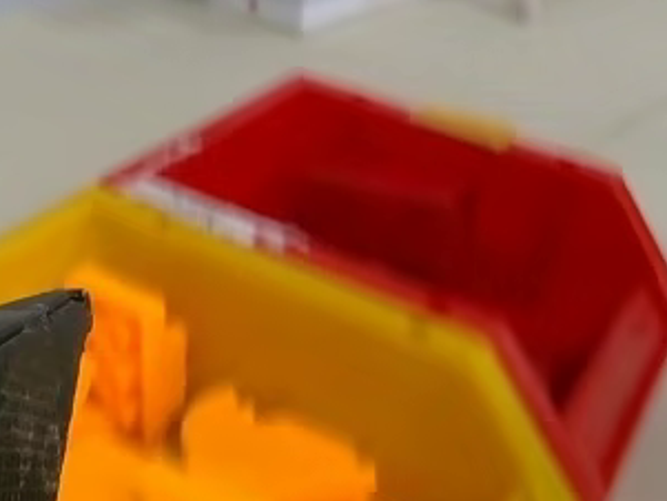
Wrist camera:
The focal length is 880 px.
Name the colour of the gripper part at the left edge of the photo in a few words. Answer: Black or dark grey
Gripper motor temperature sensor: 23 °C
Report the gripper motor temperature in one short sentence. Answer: The gripper motor temperature is 23 °C.
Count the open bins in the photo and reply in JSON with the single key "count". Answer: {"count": 2}
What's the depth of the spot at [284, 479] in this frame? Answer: 23.4 cm
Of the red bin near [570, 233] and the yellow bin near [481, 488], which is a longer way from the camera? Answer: the red bin
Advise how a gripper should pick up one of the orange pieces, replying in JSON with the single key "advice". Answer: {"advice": "Lower in from above, close gently on opposite sides of one piece, and lift straight up to clear the bin's walls."}
